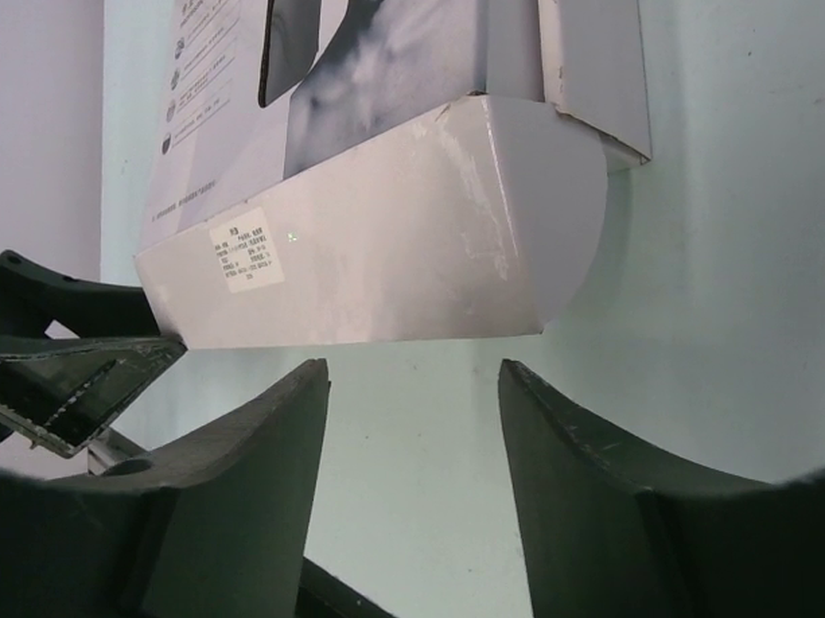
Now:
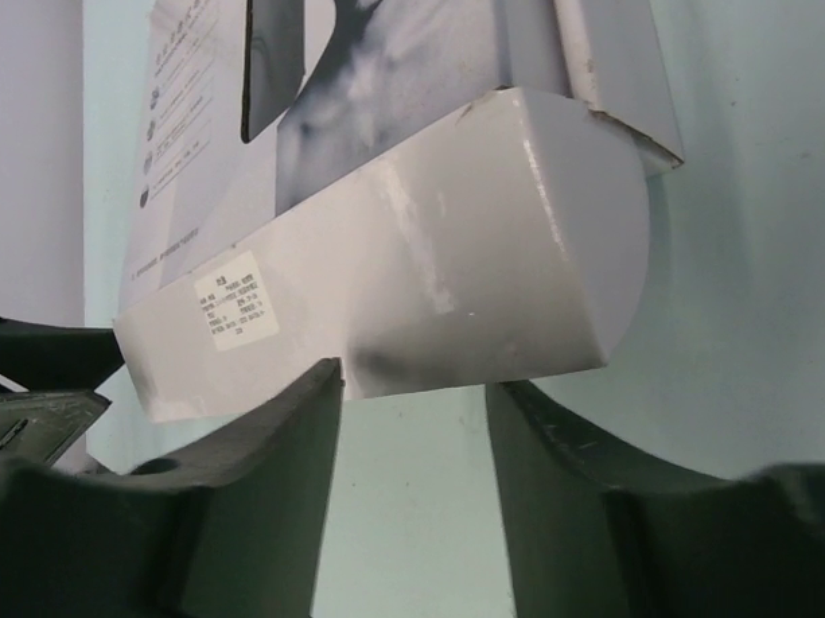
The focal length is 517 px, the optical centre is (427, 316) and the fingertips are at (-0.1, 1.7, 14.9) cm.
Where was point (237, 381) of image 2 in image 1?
[249, 320]
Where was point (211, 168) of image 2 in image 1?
[230, 126]
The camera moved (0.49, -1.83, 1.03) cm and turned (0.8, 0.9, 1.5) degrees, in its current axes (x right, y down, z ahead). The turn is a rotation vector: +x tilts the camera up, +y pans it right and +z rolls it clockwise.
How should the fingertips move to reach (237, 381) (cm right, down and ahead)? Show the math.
Match in image 1: (249, 320)
Lens distortion: small
Corrected for the turn = (249, 320) rotated by (-0.8, -0.9, -1.5) degrees = (240, 332)
Disparity in y = 332 − 381 = -49 px
Pixels from centre = 332 − 316 = 16 px
Depth = (focal length × move down − pixels from centre × move ahead) / disparity = (517 × (-1.83) − 16 × 1.03) / (-49) = (-946.11 − 16.48) / (-49) = -962.59 / (-49) = 19.6 cm
Right of the camera = (x − centre x) × depth / focal length = (237 − 427) × 19.6 / 517 = -7.2 cm
Down from the camera = (y − centre y) × depth / focal length = (381 − 316) × 19.6 / 517 = 2.5 cm
Offset = (right, down, depth) − fingertips = (-7.2, 2.5, 19.6) − (-0.1, 1.7, 14.9) = (-7.1, 0.8, 4.7) cm
If I closed now, would that point be between the fingertips? no
